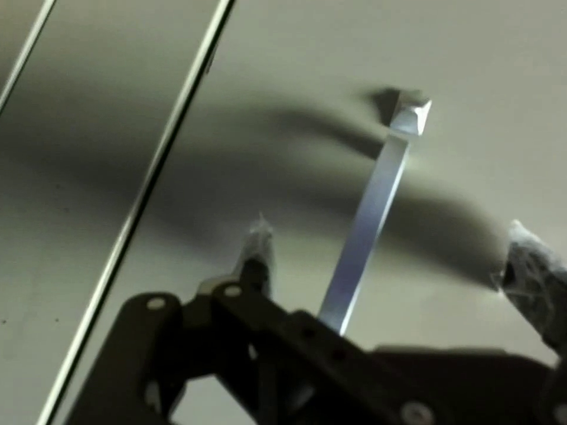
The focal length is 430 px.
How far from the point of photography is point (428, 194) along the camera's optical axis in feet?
0.563

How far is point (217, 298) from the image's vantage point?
112 mm

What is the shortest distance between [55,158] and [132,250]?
53mm

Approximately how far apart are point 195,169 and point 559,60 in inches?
6.11

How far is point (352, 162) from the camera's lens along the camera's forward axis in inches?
6.95

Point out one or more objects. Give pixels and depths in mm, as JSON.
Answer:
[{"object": "silver bar handle", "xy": [370, 216], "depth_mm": 169}]

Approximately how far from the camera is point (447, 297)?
6.59 inches

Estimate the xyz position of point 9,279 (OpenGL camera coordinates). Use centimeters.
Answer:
(-11.5, -2.8, -18.7)

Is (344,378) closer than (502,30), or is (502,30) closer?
(344,378)

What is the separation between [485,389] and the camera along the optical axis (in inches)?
3.30

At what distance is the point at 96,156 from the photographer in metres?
0.189

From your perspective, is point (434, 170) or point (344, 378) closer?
point (344, 378)

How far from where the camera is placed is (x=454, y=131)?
0.173m

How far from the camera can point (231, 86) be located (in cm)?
18.7

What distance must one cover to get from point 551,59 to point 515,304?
0.101 metres

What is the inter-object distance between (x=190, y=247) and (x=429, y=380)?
0.389 ft

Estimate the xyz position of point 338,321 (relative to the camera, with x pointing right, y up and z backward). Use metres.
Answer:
(0.021, -0.041, -0.163)
